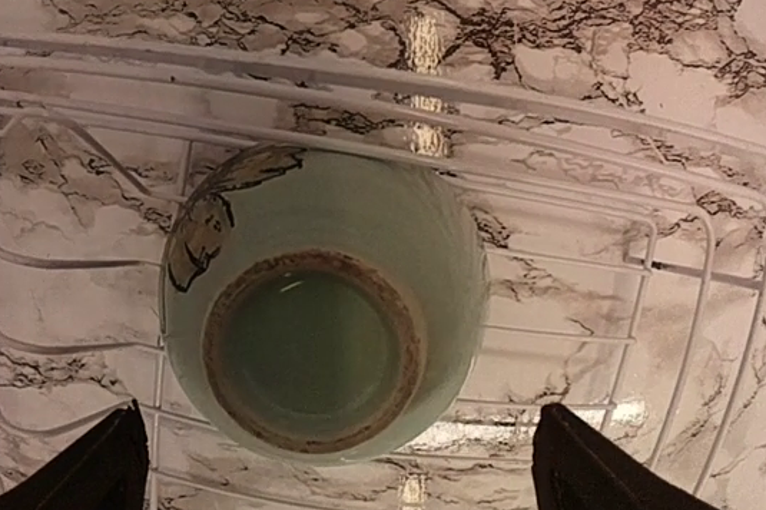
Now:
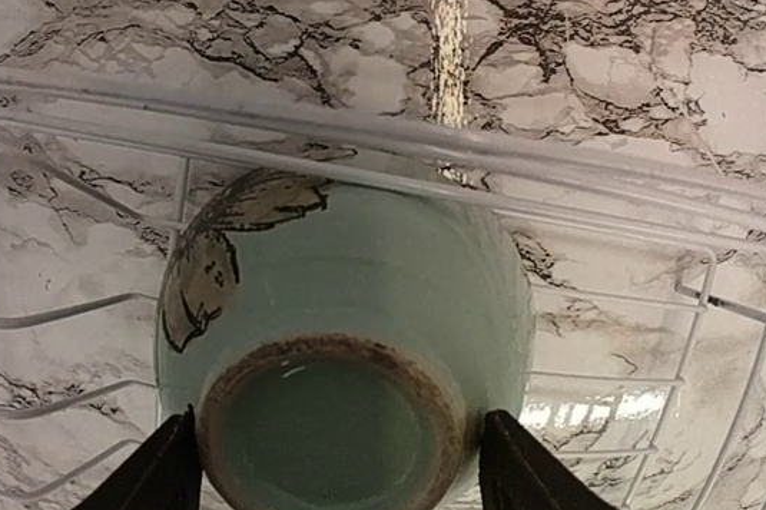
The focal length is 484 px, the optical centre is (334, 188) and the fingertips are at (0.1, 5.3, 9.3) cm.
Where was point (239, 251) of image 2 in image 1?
[233, 204]
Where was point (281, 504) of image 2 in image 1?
[267, 410]
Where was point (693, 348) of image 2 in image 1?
[643, 312]
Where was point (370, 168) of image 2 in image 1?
[339, 137]
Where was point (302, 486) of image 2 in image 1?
[286, 393]
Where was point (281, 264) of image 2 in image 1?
[267, 210]
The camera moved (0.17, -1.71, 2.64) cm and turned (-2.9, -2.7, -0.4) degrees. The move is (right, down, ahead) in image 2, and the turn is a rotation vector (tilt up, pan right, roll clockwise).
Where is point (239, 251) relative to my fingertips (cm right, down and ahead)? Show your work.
Match in image 1: (233, 204)
Lens distortion: small
With the camera's turn undone = (233, 204) rotated by (2.9, 2.7, 0.4) degrees = (257, 179)
Shift in y = 179 - 251 = -72 px
Pixels from centre = 179 - 188 = -9 px
Depth = (focal length * move down - pixels from centre * move ahead) / shift = (484 * (-1.71) - (-9) * 2.64) / (-72) = (-827.64 - (-23.76)) / (-72) = -803.88 / (-72) = 11.2 cm
Right of the camera = (x - centre x) * depth / focal length = (239 - 334) * 11.2 / 484 = -2.2 cm
Down from the camera = (y - centre y) * depth / focal length = (251 - 188) * 11.2 / 484 = 1.5 cm
From the fingertips = (right, down, depth) - fingertips = (-2.2, 1.5, 11.2) - (0.1, 5.3, 9.3) = (-2.3, -3.8, 1.9) cm
Between the fingers? no
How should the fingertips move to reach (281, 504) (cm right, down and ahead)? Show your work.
Match in image 1: (267, 410)
Lens distortion: too large to triangulate
Depth by eye ~ 8.5 cm
Right of the camera ~ -1.1 cm
Down from the camera ~ 6.6 cm
From the fingertips = (right, down, depth) - fingertips = (-1.1, 6.6, 8.5) - (0.1, 5.3, 9.3) = (-1.2, 1.3, -0.8) cm
Between the fingers? yes
